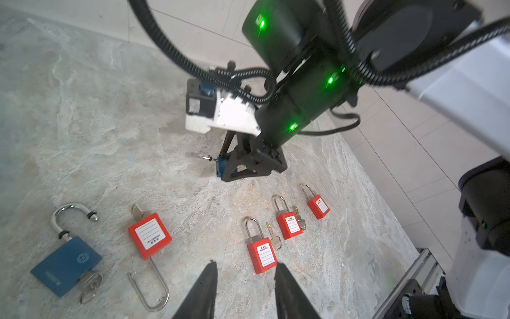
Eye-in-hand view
Which vertical direction in the frame gets the long-shackled red lock near (149,234) over to the ringed key near (89,286)?

Down.

Answer left or right: which side of the hand is the ringed key near (89,286) on in the photo?

Left.

Horizontally, is the long-shackled red lock near (149,234) to the left or right of the gripper in the frame?

Left.

Would the fingertips undershoot the long-shackled red lock near (149,234) if the gripper advanced 30cm?

No.

Does 10cm of forward motion overshoot the ringed key near (89,286), in terms of where the gripper's fingertips end up?

Yes.

